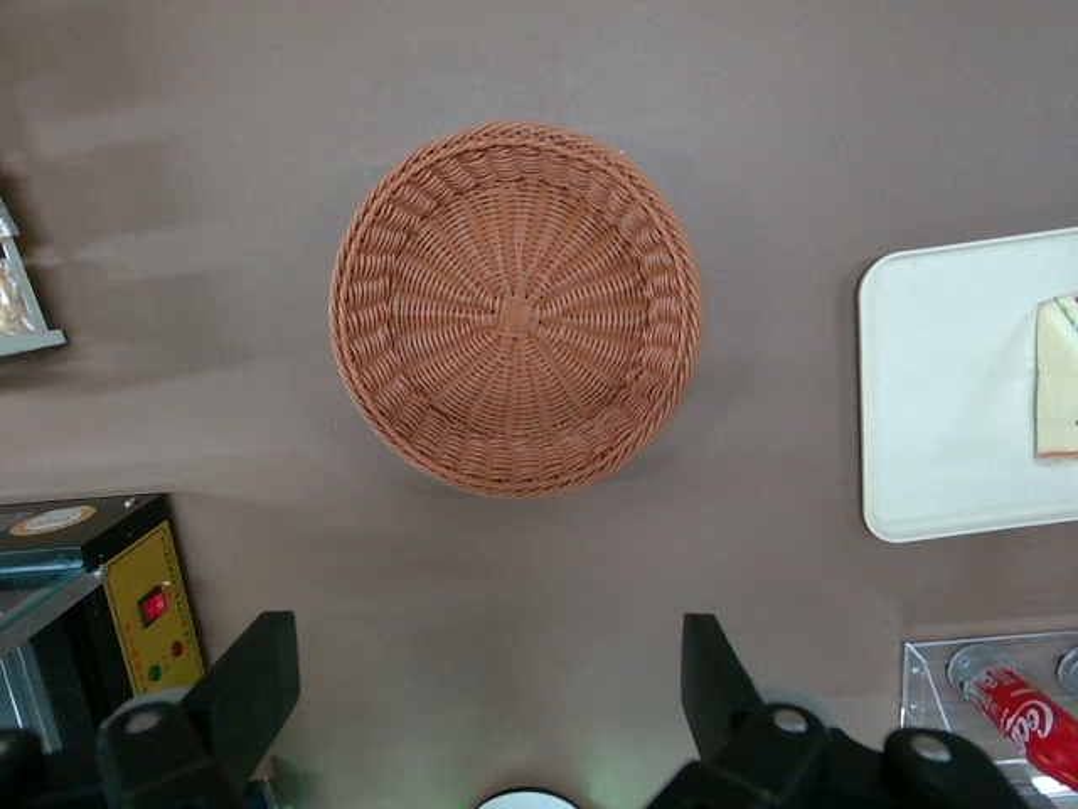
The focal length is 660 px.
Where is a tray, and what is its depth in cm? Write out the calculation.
Position in the image: (942, 388)
Edge pixels: (967, 243), (967, 533)
Size in the image = 533 - 243 = 290 px
Physical size: about 26.5 cm
Distance = focal length * physical size / size in the image = 660 * 26.5 / 290 = 60.3 cm
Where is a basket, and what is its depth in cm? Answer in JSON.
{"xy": [516, 307], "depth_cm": 55.2}
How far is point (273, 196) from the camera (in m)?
0.546
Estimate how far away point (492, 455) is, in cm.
56.6
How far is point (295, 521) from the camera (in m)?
0.618
